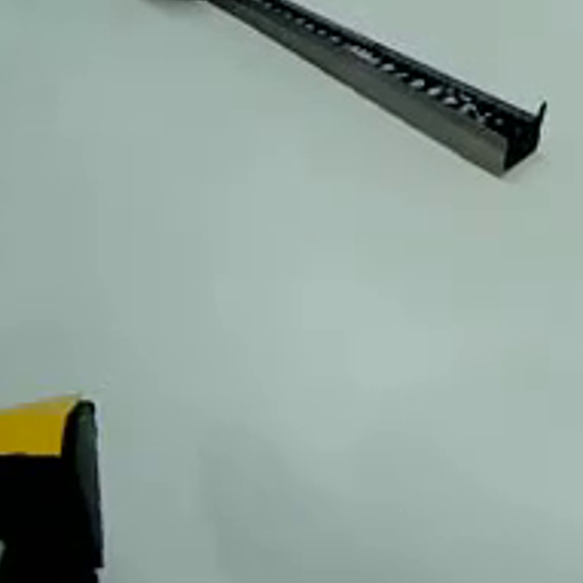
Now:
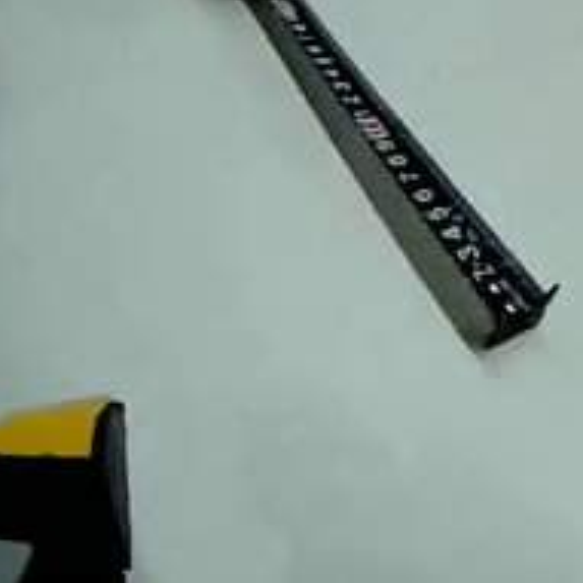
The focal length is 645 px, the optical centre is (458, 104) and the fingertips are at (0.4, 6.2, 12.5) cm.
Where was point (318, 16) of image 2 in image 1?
out of view
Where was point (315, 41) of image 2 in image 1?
[283, 11]
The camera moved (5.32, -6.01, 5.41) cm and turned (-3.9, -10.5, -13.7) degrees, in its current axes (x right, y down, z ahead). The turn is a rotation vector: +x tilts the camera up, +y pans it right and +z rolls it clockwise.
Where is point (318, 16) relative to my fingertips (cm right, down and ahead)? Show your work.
Match in image 1: out of view, so can't triangulate
Estimated depth ~ 31.5 cm
Right of the camera ~ -7.0 cm
Down from the camera ~ -4.4 cm
Offset = (right, down, depth) - fingertips = (-7.0, -4.4, 31.5) - (0.4, 6.2, 12.5) = (-7.4, -10.6, 19.0) cm
Between the fingers? no
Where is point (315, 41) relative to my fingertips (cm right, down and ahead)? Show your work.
Match in image 1: (283, 11)
Lens distortion: small
With the camera's turn undone = (283, 11) rotated by (3.9, 10.5, 13.7) degrees = (434, -55)
Disparity in x = 434 - 315 = 119 px
Pixels from centre = 434 - 458 = -24 px
Depth = (focal length * move right - pixels from centre * move ahead) / disparity = (645 * 5.32 - (-24) * 5.41) / 119 = (3431.4 - (-129.84)) / 119 = 3561.24 / 119 = 29.9 cm
Right of the camera ~ -6.8 cm
Down from the camera ~ -3.0 cm
Offset = (right, down, depth) - fingertips = (-6.8, -3.0, 29.9) - (0.4, 6.2, 12.5) = (-7.2, -9.2, 17.4) cm
Between the fingers? no
